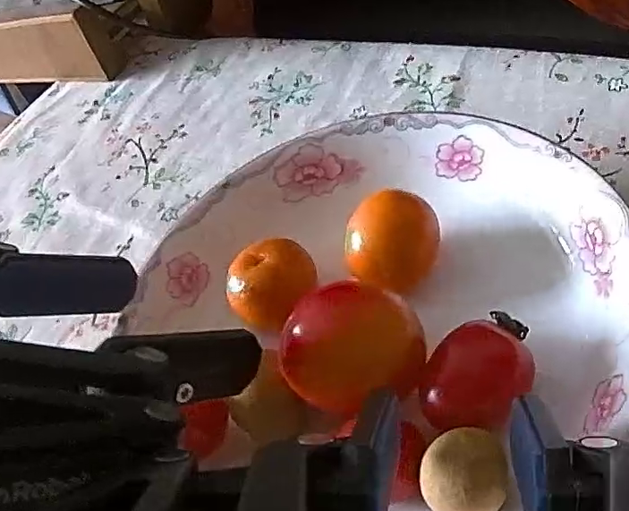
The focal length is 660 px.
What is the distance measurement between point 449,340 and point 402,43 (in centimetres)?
24.9

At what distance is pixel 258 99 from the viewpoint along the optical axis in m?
0.362

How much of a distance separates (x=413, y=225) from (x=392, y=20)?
226 millimetres

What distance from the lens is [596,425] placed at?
0.164m

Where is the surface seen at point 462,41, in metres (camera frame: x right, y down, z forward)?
(0.084, -0.126, 0.372)

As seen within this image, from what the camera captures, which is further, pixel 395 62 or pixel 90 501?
pixel 395 62

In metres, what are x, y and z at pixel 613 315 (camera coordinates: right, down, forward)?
(0.088, 0.018, 0.184)

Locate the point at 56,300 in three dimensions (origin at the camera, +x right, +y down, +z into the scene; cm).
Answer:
(-8.0, 1.3, 19.5)

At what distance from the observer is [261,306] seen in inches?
8.92

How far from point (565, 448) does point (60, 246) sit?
28.9 centimetres

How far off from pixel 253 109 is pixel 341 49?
61 mm

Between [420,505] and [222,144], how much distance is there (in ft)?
0.722

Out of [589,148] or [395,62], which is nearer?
[589,148]

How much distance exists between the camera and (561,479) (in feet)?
0.311

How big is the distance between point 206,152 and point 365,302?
183 millimetres

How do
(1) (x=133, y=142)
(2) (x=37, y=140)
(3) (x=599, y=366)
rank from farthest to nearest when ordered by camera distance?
1. (2) (x=37, y=140)
2. (1) (x=133, y=142)
3. (3) (x=599, y=366)

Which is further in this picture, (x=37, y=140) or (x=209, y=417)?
(x=37, y=140)

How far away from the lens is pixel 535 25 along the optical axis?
0.358m

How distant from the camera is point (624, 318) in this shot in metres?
0.179

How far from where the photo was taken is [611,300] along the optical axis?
0.188 meters

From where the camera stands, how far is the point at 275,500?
8.1cm

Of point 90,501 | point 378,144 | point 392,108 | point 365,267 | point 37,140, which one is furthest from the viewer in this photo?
point 37,140

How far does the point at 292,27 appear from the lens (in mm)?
430
